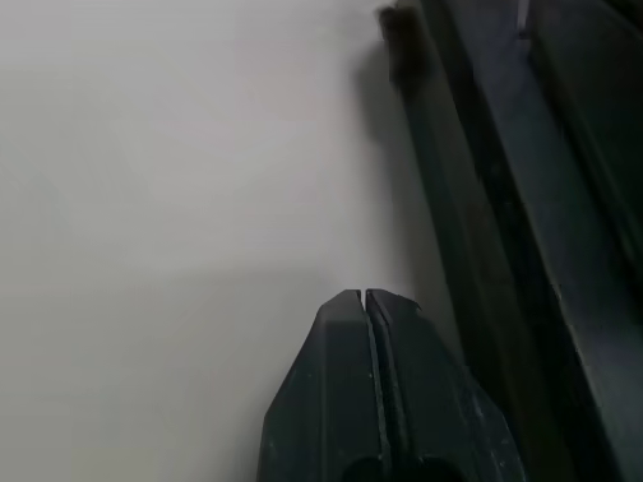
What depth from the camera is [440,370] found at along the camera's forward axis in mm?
70

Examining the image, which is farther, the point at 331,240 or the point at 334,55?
the point at 334,55

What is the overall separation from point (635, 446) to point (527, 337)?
20 millimetres

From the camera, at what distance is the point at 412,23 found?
0.130m

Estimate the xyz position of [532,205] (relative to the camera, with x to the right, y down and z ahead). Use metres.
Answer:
(0.036, -0.006, 0.086)

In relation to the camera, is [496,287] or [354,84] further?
[354,84]

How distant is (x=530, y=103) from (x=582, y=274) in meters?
0.038

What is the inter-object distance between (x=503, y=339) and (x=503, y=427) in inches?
0.89

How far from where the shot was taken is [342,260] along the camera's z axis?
114 millimetres

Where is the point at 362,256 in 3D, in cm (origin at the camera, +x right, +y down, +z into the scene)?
(0.9, 0.4, 11.5)

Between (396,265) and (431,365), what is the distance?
46mm

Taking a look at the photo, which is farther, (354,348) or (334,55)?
(334,55)

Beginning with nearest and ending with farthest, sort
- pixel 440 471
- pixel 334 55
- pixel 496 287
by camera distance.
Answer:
pixel 440 471 < pixel 496 287 < pixel 334 55

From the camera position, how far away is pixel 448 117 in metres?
0.109

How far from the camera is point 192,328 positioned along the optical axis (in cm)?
10.2

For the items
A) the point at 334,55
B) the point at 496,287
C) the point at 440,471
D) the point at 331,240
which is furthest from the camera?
the point at 334,55

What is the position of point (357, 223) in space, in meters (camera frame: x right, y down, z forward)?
(0.009, -0.004, 0.120)

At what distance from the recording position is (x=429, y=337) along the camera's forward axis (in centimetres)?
7.6

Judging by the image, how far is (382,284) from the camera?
111 mm

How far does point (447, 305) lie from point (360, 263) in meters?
0.021

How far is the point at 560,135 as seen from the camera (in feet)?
0.311

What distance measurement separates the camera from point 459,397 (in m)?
0.066
